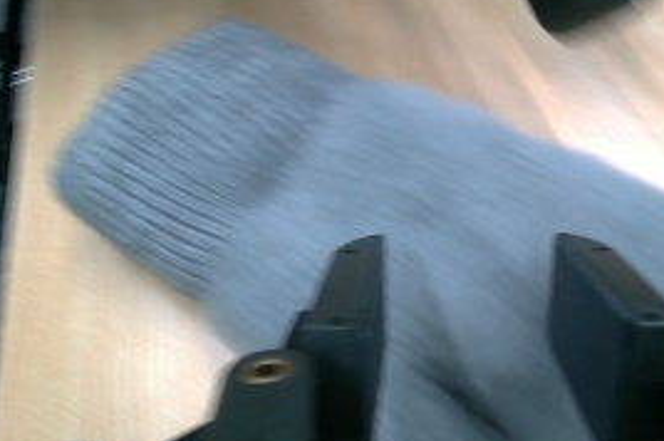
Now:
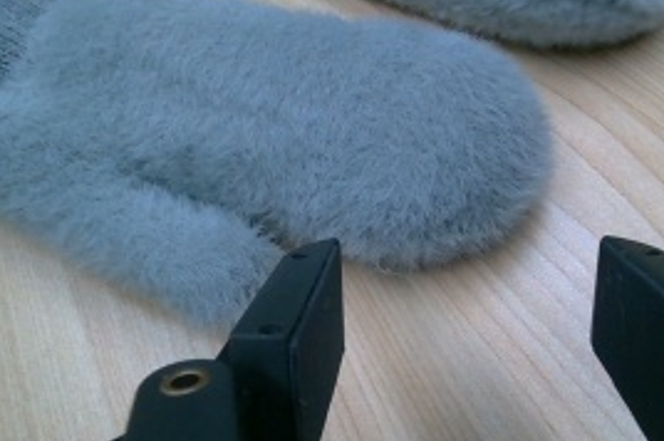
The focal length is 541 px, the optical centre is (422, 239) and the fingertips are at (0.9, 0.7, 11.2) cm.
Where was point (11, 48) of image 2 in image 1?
[295, 148]
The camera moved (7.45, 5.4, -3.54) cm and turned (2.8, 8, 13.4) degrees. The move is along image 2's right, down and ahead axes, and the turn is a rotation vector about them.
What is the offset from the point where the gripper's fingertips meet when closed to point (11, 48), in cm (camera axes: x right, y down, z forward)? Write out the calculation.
Same point in image 1: (295, 148)
Lens distortion: small
Corrected for the turn = (295, 148) rotated by (-2.8, -8, -13.4) degrees = (198, 213)
Disparity in x = 198 - 11 = 187 px
Pixels from centre = 198 - 422 = -224 px
Depth = (focal length * move right - pixels from centre * move ahead) / disparity = (541 * 7.45 - (-224) * (-3.54)) / 187 = (4030.45 - 792.96) / 187 = 3237.49 / 187 = 17.3 cm
Right of the camera ~ -13.3 cm
Down from the camera ~ -6.2 cm
Offset = (right, down, depth) - fingertips = (-13.3, -6.2, 17.3) - (0.9, 0.7, 11.2) = (-14.2, -6.9, 6.1) cm
Between the fingers? no
